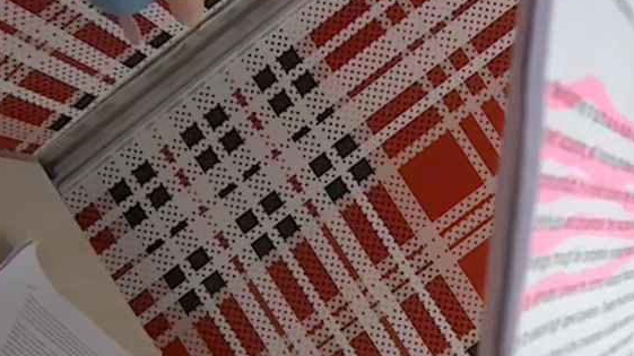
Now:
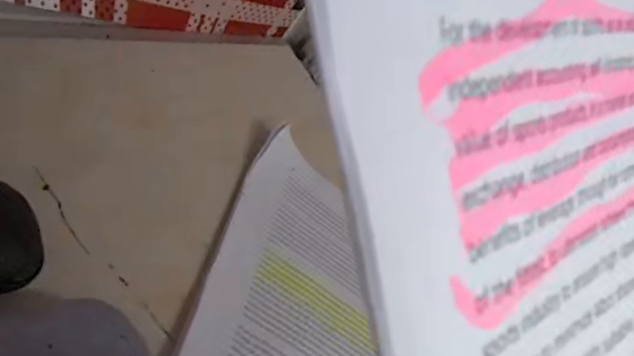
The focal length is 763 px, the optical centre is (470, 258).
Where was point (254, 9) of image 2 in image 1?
[8, 123]
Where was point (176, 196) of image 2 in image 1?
out of view
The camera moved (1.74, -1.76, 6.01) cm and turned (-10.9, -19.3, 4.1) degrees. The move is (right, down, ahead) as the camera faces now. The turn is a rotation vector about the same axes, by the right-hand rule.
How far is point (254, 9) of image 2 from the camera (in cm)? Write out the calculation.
Same point in image 1: (8, 123)
Lens distortion: small, but non-square pixels can throw off triangulation
Depth ≈ 77.2 cm
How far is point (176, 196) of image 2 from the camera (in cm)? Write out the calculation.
Same point in image 1: out of view, so can't triangulate
Depth ≈ 55.1 cm
